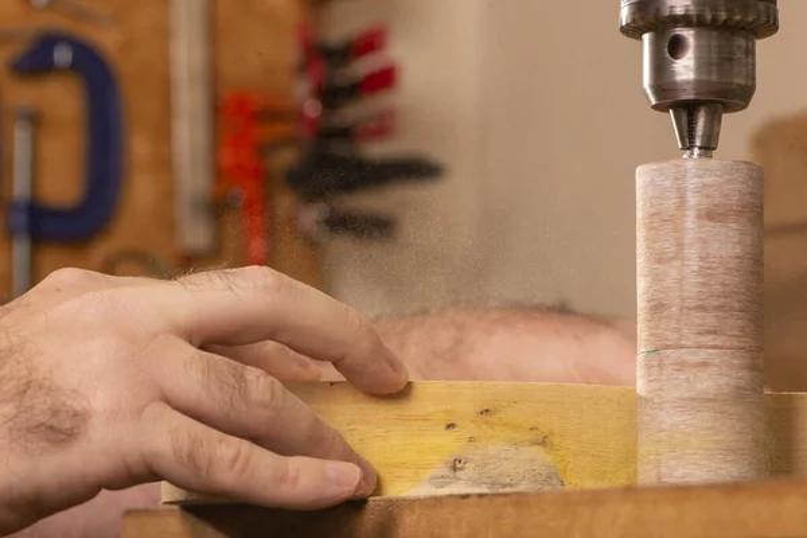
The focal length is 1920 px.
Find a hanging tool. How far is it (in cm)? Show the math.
Location: (97, 145)
Edges: (75, 240), (78, 41)
Size in pixels = √((78 − 75)² + (240 − 41)²) = 199 px
True size ≈ 15.9 cm
Distance from the camera = focal length × true size ÷ size in pixels = 1920 × 15.9 ÷ 199 = 153.4 cm
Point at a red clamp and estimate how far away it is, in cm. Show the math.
Location: (245, 170)
Edges: (234, 93), (260, 264)
Size in pixels = √((260 − 234)² + (264 − 93)²) = 173 px
True size ≈ 14.0 cm
Distance from the camera = focal length × true size ÷ size in pixels = 1920 × 14.0 ÷ 173 = 155.4 cm
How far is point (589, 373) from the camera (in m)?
0.79
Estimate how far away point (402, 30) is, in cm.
142.7
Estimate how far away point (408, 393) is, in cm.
64.4
